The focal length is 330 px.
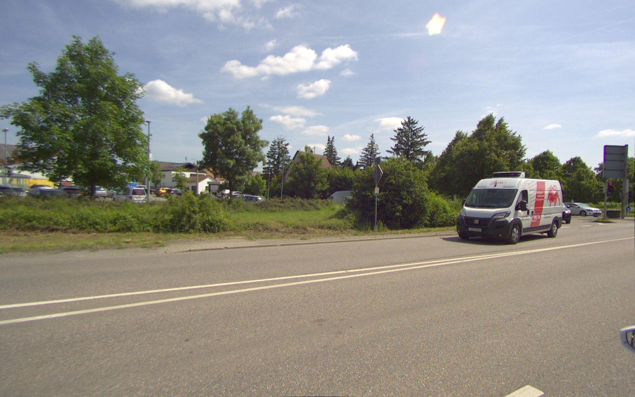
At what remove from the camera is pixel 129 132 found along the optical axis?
59.9ft

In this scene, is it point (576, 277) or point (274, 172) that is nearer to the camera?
point (576, 277)

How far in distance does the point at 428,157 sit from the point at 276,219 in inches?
1861

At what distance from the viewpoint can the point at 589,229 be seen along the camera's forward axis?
54.1 feet

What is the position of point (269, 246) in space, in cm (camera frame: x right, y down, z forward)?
(-146, 127, 940)

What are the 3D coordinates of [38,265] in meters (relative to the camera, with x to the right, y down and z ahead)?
(-5.67, 1.26, 6.57)

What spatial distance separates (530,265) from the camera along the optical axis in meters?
7.39

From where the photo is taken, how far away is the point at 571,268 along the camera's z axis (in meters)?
7.27

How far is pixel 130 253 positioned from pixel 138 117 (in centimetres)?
1367

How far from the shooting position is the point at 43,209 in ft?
40.6

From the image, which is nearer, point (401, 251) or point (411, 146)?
point (401, 251)

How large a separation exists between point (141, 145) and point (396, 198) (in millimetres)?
16630

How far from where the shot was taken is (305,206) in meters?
30.6

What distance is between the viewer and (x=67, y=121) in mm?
17055

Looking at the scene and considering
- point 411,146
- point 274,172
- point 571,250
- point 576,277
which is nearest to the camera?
point 576,277

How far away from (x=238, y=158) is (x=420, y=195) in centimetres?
1530

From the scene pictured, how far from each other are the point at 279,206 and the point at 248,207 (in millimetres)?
2679

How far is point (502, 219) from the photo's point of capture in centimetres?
1188

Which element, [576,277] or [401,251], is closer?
[576,277]

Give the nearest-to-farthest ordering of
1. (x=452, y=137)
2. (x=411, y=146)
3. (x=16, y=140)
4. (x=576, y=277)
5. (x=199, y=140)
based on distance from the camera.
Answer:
(x=576, y=277) < (x=16, y=140) < (x=199, y=140) < (x=452, y=137) < (x=411, y=146)

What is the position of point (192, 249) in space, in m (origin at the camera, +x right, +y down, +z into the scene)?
(-3.43, 1.26, 8.79)

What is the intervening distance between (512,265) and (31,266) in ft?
33.3

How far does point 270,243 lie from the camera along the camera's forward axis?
10040mm
